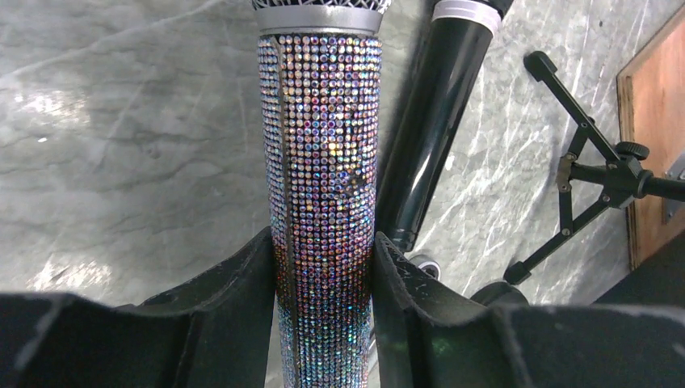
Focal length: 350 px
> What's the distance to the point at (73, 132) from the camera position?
13.7 centimetres
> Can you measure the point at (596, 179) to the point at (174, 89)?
31.4 centimetres
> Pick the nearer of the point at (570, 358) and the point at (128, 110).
the point at (570, 358)
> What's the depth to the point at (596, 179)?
28.4 centimetres
